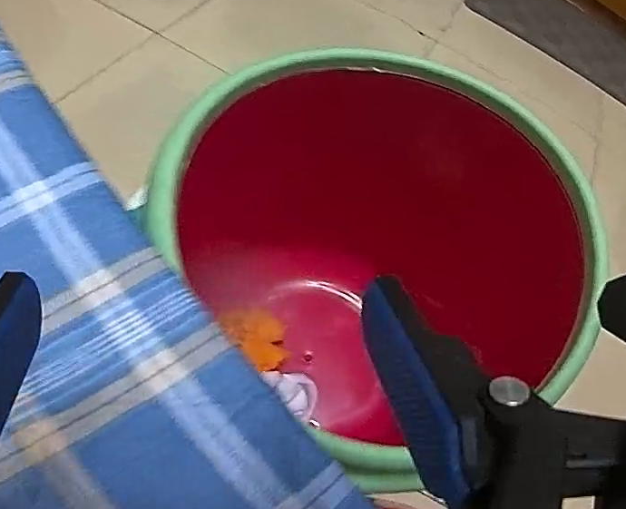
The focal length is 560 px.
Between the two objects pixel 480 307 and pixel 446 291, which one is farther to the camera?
pixel 446 291

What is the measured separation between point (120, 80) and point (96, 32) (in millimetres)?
168

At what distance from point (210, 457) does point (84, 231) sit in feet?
0.313

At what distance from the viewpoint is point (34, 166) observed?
20.4 centimetres

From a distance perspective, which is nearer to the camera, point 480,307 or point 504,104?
point 504,104

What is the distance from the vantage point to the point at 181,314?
0.194 metres

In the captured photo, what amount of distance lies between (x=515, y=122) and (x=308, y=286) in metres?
0.250

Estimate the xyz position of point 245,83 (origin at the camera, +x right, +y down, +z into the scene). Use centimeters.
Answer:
(-3.6, -9.4, 29.4)

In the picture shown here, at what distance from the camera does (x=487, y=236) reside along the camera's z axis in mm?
387

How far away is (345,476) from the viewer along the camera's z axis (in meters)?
0.181

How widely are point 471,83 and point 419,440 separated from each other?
28.2cm

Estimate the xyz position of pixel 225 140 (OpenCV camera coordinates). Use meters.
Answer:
(-0.049, -0.064, 0.307)

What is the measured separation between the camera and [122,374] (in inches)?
6.92

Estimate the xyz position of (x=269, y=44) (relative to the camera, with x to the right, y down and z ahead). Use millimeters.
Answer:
(-89, -465, 1172)

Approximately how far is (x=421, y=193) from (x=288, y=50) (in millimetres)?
870

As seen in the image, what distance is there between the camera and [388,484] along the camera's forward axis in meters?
0.234

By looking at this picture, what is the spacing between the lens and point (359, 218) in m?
0.460

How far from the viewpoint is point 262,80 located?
30.5 cm

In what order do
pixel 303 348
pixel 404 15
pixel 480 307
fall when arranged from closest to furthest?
pixel 480 307, pixel 303 348, pixel 404 15

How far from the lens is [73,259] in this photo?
190mm

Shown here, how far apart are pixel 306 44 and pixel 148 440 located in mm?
1165

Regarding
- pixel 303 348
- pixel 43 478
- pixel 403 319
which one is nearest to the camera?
pixel 403 319

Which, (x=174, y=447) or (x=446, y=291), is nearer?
(x=174, y=447)
